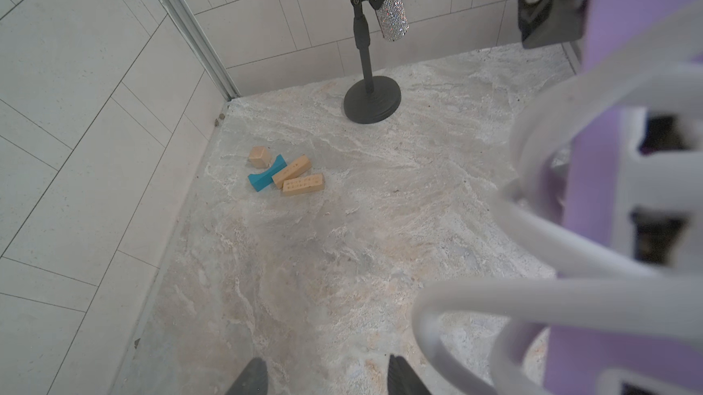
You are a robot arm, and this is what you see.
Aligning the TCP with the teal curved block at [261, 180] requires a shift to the left.
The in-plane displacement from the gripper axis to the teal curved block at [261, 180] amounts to 0.129 m left and 0.095 m down.
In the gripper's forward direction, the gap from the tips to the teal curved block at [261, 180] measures 0.417 m.
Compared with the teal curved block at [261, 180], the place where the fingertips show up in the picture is lower.
